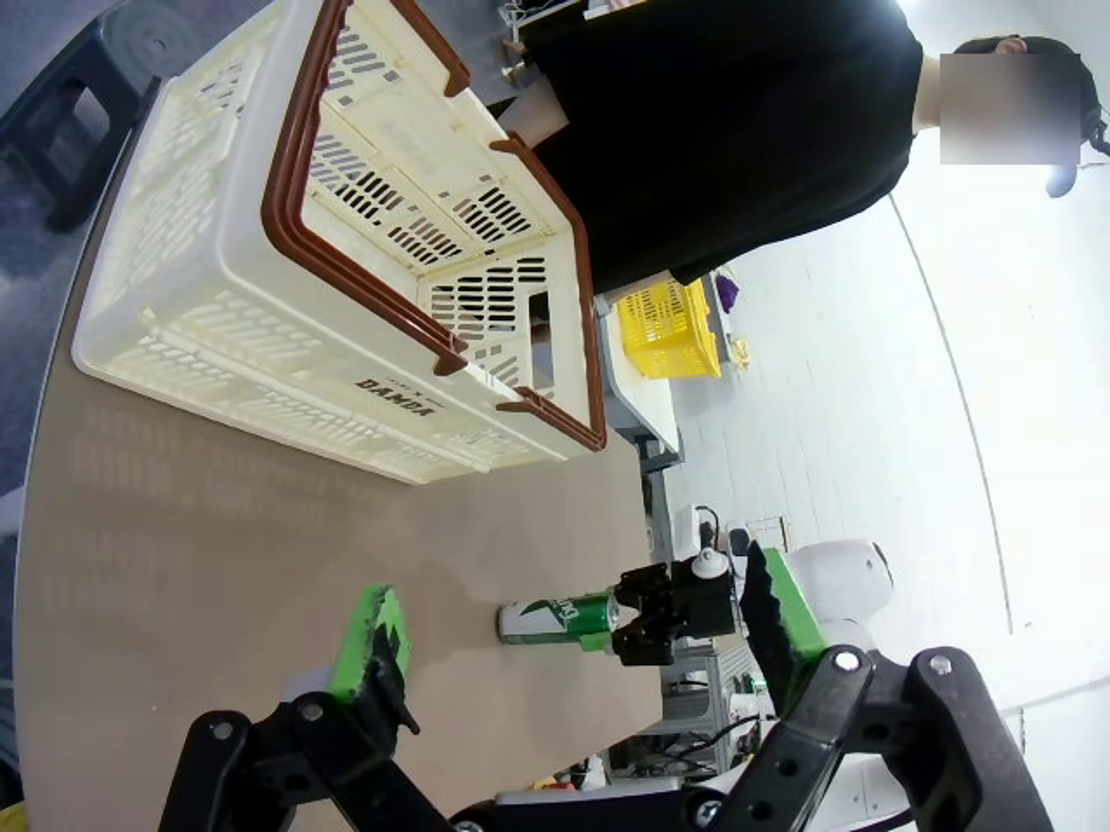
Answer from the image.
**Width of the can @ (548, 619) please. Answer in centimeters. Round it.**
5

**From where this photo was taken, how far away is the basket @ (349, 172), in centimeters? Round it.**
52

**Estimate depth: the can @ (548, 619). Answer in centimeters. Round it.**
69

